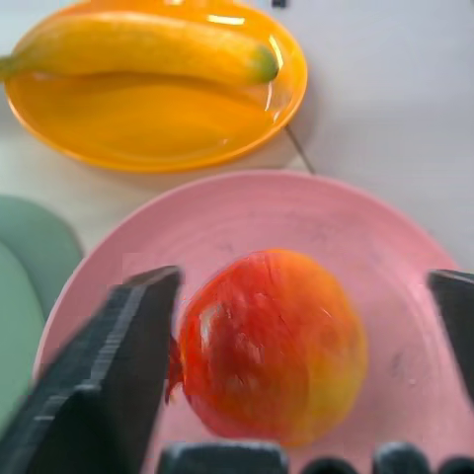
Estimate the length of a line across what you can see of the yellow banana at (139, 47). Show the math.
Actual span ≈ 16.1 cm
Edges: (18, 46), (269, 49)
Span in the image = √((269 - 18)² + (49 - 46)²) = 251 px
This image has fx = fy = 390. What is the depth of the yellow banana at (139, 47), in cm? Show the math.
Depth = focal length × actual span / span in the image = 390 × 16.1 / 251 = 25.0 cm
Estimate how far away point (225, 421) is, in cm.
12.2
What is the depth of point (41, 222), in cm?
21.5
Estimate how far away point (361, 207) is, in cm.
22.4
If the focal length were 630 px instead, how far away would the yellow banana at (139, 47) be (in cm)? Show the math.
Depth = focal length × actual span / span in the image = 630 × 16.1 / 251 = 40.4 cm
